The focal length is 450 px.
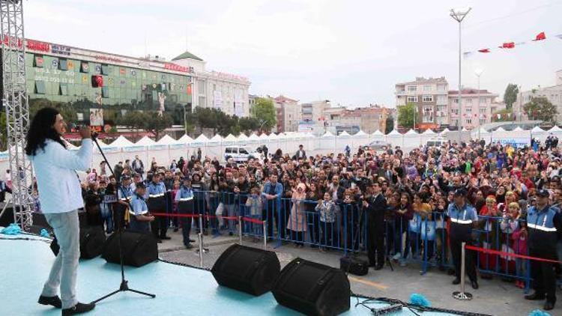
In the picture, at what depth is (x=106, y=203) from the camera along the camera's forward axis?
11914 mm

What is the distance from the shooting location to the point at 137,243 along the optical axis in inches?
220

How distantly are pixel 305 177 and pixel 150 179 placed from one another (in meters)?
4.90

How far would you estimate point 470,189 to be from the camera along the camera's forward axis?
10625mm

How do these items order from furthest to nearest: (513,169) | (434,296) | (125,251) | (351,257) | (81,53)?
1. (81,53)
2. (513,169)
3. (351,257)
4. (434,296)
5. (125,251)

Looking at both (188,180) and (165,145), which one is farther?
(165,145)

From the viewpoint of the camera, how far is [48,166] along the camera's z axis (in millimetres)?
3744

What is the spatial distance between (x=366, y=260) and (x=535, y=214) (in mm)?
3249

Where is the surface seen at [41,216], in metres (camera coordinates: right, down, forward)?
(-5.54, 1.36, 10.45)

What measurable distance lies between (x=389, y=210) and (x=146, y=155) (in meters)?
23.0

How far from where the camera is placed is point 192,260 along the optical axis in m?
9.62

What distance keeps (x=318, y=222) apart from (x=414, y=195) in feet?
7.20

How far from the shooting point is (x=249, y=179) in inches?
510

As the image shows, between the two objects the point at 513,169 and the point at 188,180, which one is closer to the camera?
the point at 188,180

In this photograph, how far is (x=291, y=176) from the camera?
1396 cm

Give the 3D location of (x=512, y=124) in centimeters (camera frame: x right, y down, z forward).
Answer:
(3999, -577, 7812)

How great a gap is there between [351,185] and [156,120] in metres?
67.2

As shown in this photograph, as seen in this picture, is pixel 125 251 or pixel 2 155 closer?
pixel 125 251

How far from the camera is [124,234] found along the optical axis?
5.95m

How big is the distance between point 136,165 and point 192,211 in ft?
45.5

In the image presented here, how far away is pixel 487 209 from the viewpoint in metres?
8.31

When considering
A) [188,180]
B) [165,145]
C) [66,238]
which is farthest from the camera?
[165,145]

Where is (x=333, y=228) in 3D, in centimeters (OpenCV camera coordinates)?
(117, 157, 1002)
